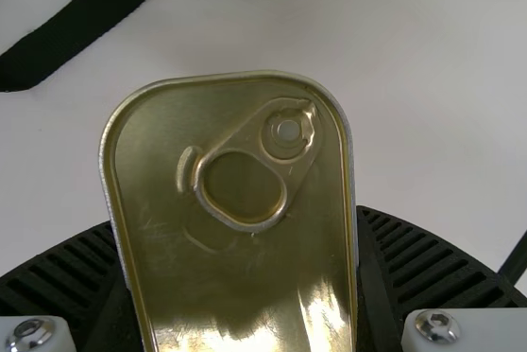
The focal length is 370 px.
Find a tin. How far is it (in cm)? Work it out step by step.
Pixel: (236, 249)
Edge pixels: (120, 255), (356, 242)
Size in pixels = sqrt((356 - 120)^2 + (255 - 242)^2) = 236 px
Real size ≈ 5.5 cm
Distance from the camera = focal length * real size / size in pixels = 370 * 5.5 / 236 = 8.6 cm
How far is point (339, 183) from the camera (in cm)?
8.8
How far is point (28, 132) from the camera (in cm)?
21.8
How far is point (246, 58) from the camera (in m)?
0.235
